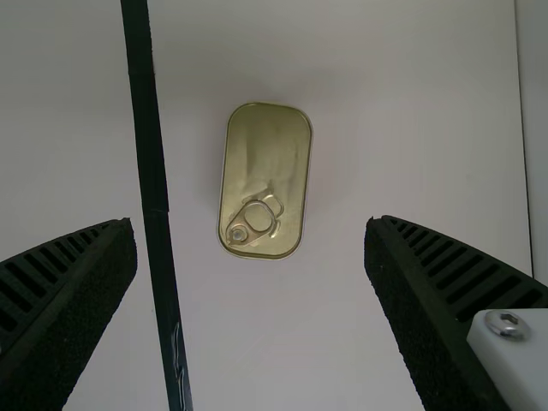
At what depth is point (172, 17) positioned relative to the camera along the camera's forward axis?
0.256m

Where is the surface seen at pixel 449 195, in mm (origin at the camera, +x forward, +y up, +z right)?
(281, 8, 147)

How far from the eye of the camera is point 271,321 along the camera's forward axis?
269 mm

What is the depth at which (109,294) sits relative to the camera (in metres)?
0.096

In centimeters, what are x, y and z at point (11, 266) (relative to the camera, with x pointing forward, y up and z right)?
(8.2, -1.5, -6.5)

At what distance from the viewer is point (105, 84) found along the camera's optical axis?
0.252 metres

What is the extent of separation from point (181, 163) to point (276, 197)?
3.40 inches

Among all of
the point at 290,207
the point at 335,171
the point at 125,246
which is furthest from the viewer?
the point at 335,171

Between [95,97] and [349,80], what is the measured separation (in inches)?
7.78

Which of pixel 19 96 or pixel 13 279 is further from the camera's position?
pixel 19 96

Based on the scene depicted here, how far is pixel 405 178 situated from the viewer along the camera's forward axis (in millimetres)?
277

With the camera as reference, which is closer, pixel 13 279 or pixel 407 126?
pixel 13 279

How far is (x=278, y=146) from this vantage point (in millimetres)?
219

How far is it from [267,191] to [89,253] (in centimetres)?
13.8

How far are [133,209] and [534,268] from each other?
34.2 cm

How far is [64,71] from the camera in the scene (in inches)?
9.80

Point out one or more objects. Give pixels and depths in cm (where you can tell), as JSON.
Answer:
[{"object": "strip", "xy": [152, 163], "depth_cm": 25.7}, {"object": "tin", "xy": [266, 153], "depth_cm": 21.8}, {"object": "wall", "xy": [537, 103]}]

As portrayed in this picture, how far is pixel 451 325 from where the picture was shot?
67 mm
